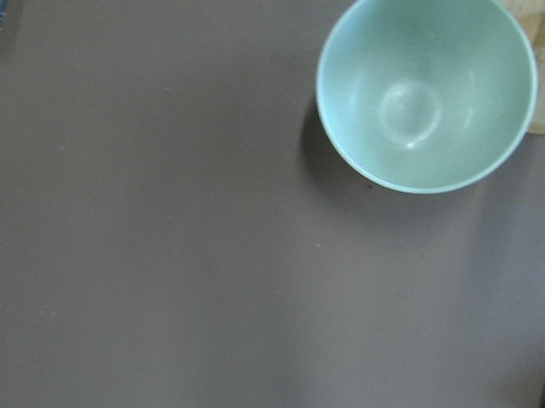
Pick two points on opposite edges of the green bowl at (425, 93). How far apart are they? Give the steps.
True span ≈ 13.4 cm
Edge pixels: (316, 97), (536, 97)
Span in the image = 536 - 316 = 220 px
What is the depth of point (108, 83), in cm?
32.9
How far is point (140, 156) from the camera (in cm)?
33.0
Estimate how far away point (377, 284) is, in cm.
33.0
